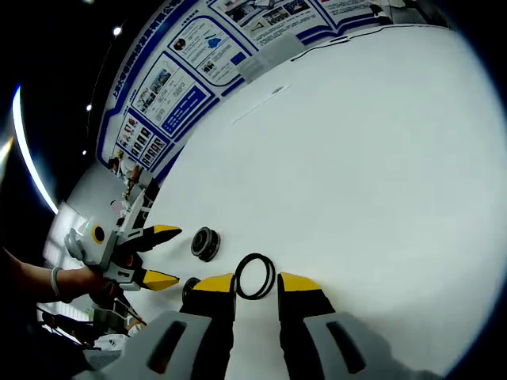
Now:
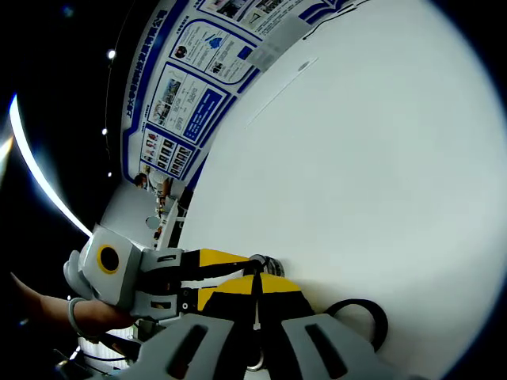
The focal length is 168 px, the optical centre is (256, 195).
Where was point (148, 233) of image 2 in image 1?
[112, 218]
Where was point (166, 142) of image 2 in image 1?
[144, 131]
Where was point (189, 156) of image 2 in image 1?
[163, 148]
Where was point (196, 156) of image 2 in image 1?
[169, 149]
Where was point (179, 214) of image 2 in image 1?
[144, 205]
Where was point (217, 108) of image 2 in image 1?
[199, 106]
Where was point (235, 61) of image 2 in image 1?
[227, 64]
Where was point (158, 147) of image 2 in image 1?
[135, 134]
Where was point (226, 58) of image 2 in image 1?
[220, 60]
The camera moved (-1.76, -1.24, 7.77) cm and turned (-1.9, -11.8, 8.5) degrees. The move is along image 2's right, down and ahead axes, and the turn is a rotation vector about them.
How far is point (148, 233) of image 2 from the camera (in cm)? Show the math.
Match in image 1: (112, 218)
Lens distortion: too large to triangulate
Estimated depth ≈ 358.8 cm
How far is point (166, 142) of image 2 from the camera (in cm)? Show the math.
Match in image 1: (144, 131)
Lens distortion: too large to triangulate
Estimated depth ≈ 271.5 cm
